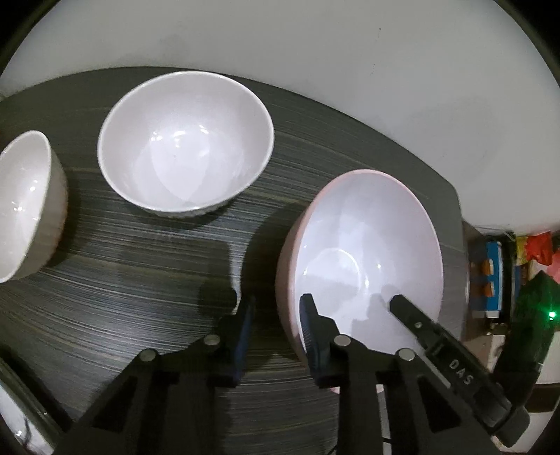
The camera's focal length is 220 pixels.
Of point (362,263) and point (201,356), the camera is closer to point (201,356).
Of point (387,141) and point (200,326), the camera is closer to point (200,326).
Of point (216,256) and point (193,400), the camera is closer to point (193,400).
